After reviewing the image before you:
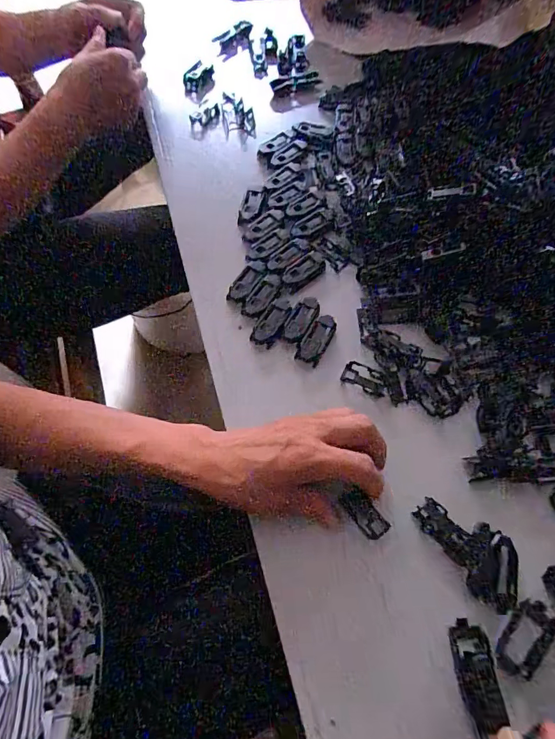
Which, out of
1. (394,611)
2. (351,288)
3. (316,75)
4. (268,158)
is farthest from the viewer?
(316,75)

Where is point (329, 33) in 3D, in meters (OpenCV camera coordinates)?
(0.079, -0.517, 0.654)

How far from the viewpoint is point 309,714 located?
10.39 inches

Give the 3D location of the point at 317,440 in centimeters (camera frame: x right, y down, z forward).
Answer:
(2.7, 4.9, 27.9)

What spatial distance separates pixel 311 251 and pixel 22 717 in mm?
408

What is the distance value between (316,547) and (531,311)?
275mm

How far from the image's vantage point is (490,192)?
38.6 centimetres

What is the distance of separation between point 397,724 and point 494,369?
0.274 metres

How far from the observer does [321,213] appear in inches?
17.44

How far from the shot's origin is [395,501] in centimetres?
31.4

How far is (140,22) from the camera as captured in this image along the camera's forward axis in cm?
49.7

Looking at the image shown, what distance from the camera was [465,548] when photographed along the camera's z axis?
299 mm

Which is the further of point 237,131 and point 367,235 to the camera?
point 237,131

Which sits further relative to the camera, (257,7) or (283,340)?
(257,7)

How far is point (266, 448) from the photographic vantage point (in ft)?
0.929

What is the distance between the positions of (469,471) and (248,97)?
1.709 feet

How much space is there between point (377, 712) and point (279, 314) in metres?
0.310

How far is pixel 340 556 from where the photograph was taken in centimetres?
30.5

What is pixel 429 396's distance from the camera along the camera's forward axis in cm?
35.6

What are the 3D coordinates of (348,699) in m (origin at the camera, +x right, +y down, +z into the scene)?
(0.047, 0.222, 0.268)

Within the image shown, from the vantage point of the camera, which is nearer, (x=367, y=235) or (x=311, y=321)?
(x=311, y=321)

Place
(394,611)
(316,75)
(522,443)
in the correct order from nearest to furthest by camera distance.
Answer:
(394,611)
(522,443)
(316,75)

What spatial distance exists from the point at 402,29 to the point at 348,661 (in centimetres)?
82.7
